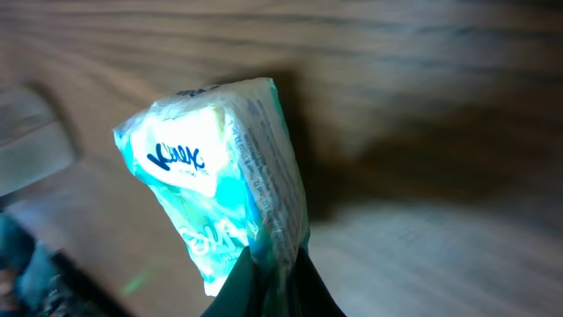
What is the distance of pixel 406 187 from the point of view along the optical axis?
3.31 inches

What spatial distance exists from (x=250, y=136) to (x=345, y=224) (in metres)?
0.058

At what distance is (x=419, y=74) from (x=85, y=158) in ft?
0.760

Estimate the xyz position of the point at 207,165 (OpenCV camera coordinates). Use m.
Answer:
(-0.017, 0.002, 0.068)

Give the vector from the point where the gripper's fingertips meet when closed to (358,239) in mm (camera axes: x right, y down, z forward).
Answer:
(29, -5, 9)

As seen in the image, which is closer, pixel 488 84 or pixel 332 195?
pixel 488 84

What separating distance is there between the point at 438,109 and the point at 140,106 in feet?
0.429

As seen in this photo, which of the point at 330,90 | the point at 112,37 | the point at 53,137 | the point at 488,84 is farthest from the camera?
the point at 53,137

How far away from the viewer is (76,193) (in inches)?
10.48

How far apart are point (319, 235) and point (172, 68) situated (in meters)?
0.090

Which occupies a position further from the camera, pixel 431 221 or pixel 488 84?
pixel 431 221

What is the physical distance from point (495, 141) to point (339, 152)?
4.0 cm

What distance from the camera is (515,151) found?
6.5 cm

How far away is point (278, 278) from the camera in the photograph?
70mm

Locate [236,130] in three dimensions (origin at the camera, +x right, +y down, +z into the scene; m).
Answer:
(-0.009, -0.006, 0.062)

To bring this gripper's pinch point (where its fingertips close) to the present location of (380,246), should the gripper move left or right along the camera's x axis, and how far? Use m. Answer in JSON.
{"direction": "right", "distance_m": 0.036}

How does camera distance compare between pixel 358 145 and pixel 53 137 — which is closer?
pixel 358 145

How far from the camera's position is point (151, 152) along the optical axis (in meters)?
0.077

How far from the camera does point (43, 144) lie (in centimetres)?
19.1

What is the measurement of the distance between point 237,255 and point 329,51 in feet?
0.210

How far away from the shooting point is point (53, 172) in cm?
21.0

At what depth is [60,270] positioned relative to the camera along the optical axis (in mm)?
442

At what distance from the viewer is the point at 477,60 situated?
6.2 cm

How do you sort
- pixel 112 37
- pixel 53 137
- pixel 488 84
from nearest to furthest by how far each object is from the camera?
pixel 488 84, pixel 112 37, pixel 53 137

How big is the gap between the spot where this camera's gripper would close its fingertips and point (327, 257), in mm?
30

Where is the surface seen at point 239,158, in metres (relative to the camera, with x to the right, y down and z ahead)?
(-0.009, 0.000, 0.063)

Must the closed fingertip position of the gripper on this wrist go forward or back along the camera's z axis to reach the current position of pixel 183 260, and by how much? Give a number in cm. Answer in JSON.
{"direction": "forward", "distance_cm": 10.6}
